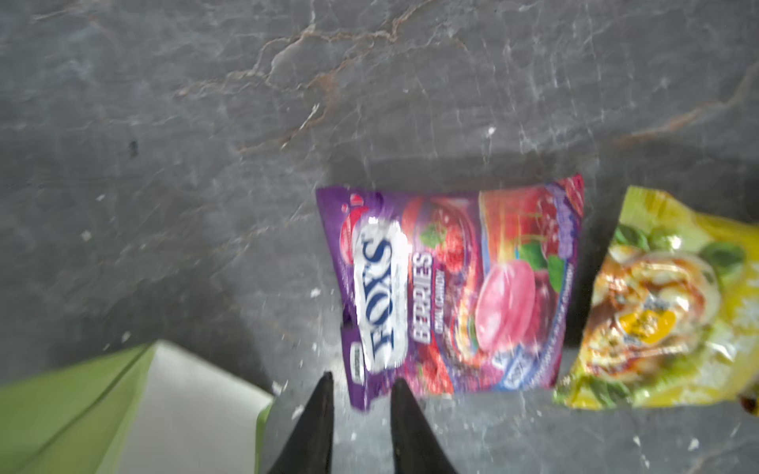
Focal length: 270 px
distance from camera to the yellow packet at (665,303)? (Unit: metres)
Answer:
Roughly 0.140 metres.
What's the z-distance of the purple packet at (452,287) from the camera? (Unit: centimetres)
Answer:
Estimated at 15.3 centimetres.
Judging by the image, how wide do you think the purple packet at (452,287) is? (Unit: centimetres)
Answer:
It's about 13.5 centimetres across.
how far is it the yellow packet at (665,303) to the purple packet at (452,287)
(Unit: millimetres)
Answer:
I'd say 109 millimetres.
